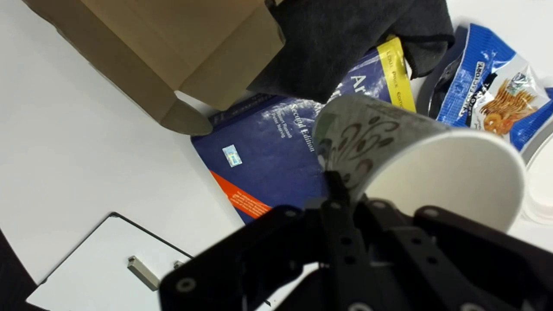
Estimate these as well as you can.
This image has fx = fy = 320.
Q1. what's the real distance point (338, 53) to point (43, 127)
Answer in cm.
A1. 31.8 cm

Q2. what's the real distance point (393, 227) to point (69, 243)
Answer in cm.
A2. 44.8 cm

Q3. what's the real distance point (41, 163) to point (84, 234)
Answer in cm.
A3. 10.9 cm

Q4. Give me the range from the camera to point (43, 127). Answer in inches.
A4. I'd say 13.4 in.

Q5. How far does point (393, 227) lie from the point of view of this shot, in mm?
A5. I'd say 106 mm.

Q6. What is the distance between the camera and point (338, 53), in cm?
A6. Around 28.5 cm.

